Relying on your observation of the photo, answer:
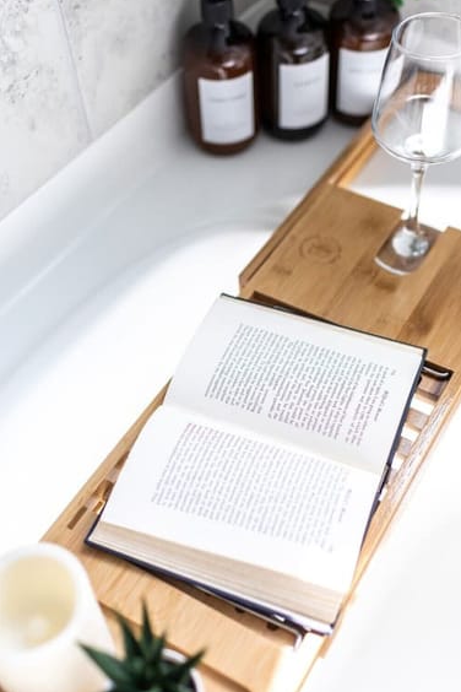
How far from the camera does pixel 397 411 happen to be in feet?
2.37

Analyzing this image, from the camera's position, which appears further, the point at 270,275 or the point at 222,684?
the point at 270,275

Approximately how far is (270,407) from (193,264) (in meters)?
0.30

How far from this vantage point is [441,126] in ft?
2.78

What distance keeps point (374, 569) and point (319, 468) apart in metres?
0.13

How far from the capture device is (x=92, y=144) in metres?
1.00

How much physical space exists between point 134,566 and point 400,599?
0.24 m

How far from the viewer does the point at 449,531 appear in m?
0.77

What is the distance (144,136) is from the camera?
1.07m

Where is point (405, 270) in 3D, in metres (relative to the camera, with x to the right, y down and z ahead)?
(0.18, -0.08, 0.86)

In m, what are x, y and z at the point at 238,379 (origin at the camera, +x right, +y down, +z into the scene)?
(0.01, 0.03, 0.76)

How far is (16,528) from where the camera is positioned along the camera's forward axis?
78 centimetres

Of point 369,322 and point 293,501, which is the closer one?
point 293,501

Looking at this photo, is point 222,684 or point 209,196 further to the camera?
point 209,196

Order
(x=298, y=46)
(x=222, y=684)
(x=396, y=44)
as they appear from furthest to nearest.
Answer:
1. (x=298, y=46)
2. (x=396, y=44)
3. (x=222, y=684)

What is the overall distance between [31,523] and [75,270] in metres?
0.33

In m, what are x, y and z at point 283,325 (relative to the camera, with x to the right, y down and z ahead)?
(0.05, -0.02, 0.80)

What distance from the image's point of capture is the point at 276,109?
1065 millimetres

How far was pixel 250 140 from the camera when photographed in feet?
3.56

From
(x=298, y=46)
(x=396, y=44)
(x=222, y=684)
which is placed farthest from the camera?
(x=298, y=46)

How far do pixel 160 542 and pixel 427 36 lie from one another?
53 cm

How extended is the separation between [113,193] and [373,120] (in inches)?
14.5

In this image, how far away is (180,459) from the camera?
0.70 meters
